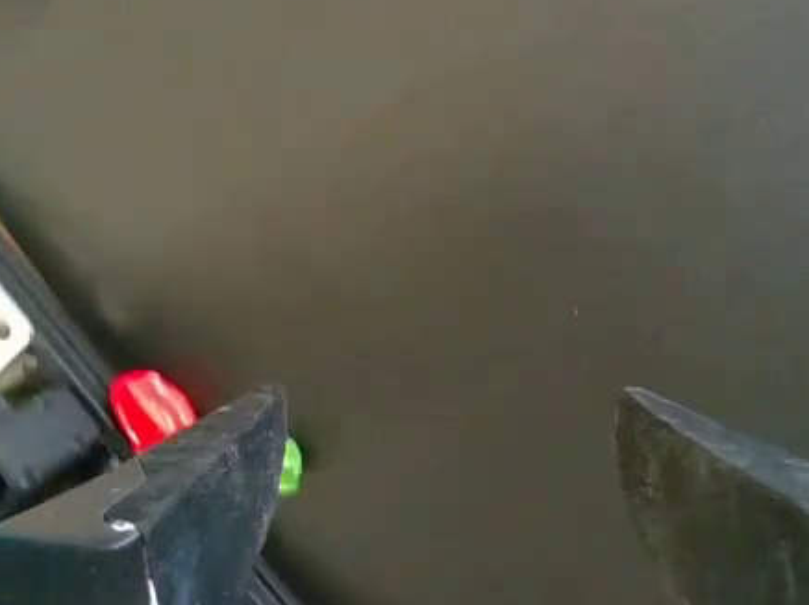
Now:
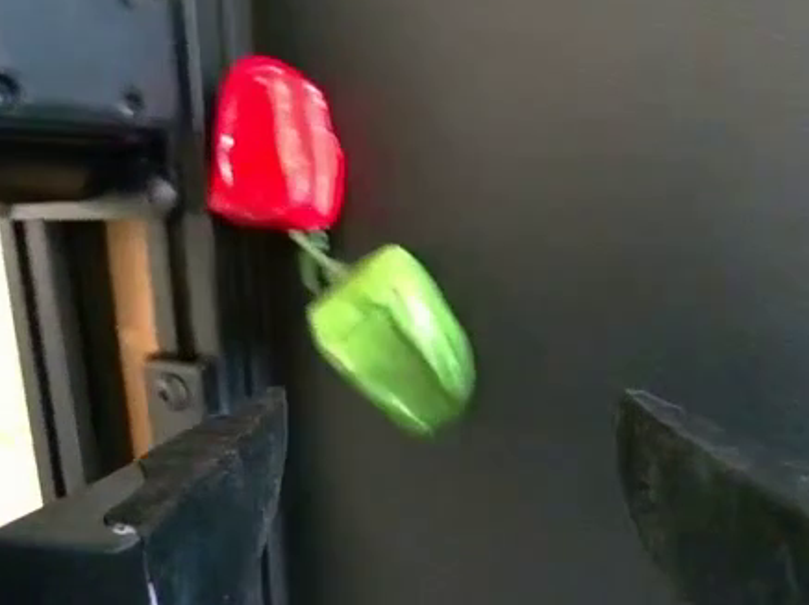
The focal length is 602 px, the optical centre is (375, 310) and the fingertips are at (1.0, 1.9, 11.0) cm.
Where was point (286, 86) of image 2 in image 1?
[142, 383]
